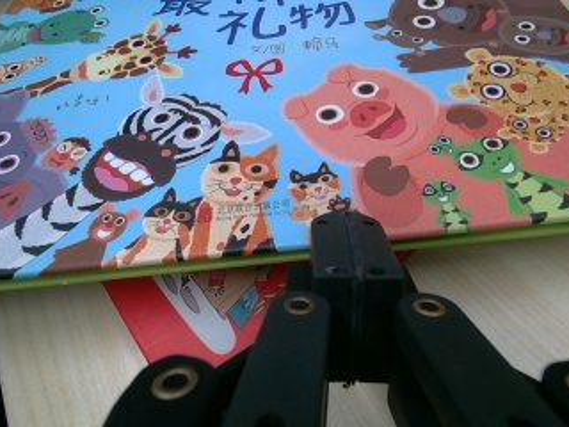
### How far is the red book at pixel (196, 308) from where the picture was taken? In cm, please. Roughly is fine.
13 centimetres.

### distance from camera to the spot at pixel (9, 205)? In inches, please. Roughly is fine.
4 inches.

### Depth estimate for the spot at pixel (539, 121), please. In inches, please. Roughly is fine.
4 inches.

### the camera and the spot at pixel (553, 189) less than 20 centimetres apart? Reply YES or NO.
YES.

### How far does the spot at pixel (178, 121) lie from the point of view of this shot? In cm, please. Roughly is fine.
13 centimetres.

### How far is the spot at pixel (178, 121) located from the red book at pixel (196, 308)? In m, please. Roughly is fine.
0.06 metres.

